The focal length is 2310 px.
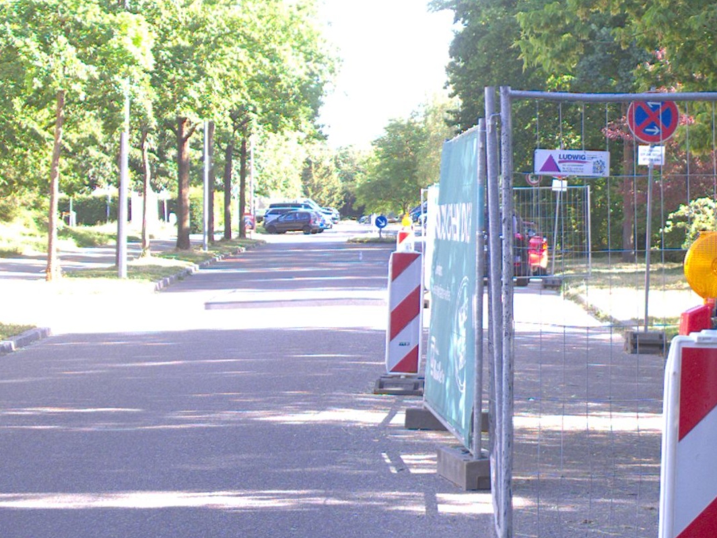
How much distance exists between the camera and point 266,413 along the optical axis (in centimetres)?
1748

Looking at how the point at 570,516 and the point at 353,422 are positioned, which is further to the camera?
the point at 353,422

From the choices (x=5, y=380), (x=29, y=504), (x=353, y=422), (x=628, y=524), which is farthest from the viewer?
(x=5, y=380)

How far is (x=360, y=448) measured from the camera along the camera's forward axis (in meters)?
14.8

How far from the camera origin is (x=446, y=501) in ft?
40.0

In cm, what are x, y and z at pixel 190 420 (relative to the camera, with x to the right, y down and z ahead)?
(-123, 110, 1694)

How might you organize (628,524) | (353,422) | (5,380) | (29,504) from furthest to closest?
(5,380)
(353,422)
(29,504)
(628,524)

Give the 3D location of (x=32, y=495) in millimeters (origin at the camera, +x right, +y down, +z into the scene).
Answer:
(-1771, 1226, 12604)

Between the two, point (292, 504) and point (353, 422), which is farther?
point (353, 422)

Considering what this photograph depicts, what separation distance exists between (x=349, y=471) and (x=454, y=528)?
2.41m

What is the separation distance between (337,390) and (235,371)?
2841 mm

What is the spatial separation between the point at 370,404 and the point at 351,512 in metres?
6.38

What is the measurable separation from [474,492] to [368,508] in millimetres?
908

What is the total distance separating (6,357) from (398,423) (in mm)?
9454

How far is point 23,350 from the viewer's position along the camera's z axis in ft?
86.7

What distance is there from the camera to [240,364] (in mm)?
22950

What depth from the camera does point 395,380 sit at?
2071 cm

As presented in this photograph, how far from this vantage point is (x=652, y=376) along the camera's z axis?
71.9 ft

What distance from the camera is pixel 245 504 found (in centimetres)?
1202

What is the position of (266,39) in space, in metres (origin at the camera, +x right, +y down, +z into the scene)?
(-2.64, -6.52, 65.92)

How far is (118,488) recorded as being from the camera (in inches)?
508

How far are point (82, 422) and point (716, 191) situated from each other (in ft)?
94.7

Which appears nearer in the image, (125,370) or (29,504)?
(29,504)
